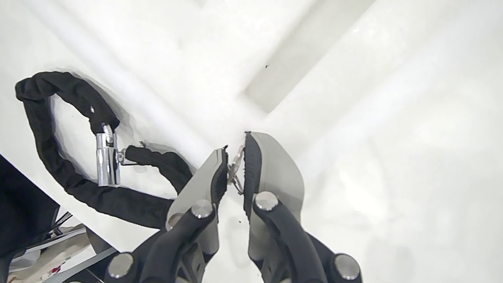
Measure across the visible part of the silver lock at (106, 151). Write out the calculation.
Real span: about 5.6 cm
Opposite edges: (104, 124), (109, 185)
Span in the image = sqrt((109 - 104)^2 + (185 - 124)^2) = 61 px
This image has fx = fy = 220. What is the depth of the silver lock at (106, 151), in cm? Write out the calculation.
Distance from the camera = focal length * real span / span in the image = 220 * 5.6 / 61 = 20.2 cm
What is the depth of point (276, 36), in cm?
12.2
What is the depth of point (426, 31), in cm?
9.8
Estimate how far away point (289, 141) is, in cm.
14.3
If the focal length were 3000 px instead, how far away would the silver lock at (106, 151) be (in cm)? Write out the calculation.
Distance from the camera = focal length * real span / span in the image = 3000 * 5.6 / 61 = 275.4 cm
